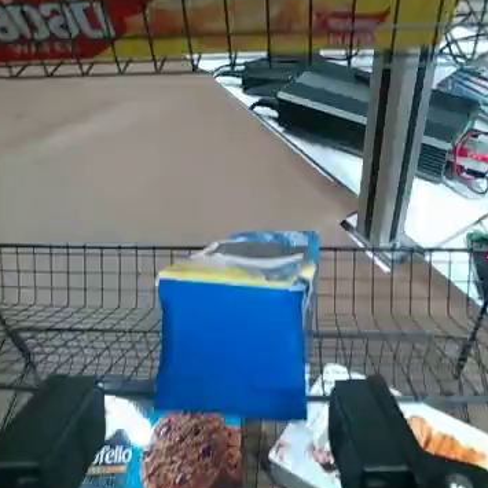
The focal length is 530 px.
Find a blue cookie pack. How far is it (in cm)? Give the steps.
Position in the image: (237, 301)
Edge pixels: (163, 322), (308, 325)
Span in pixels = sqrt((308 - 163)^2 + (325 - 322)^2) = 145 px
Physical span ≈ 5.4 cm
Distance from the camera = focal length * physical span / span in pixels = 530 * 5.4 / 145 = 19.7 cm
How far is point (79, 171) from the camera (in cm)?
71.7
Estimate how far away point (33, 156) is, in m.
0.75
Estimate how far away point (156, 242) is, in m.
0.61
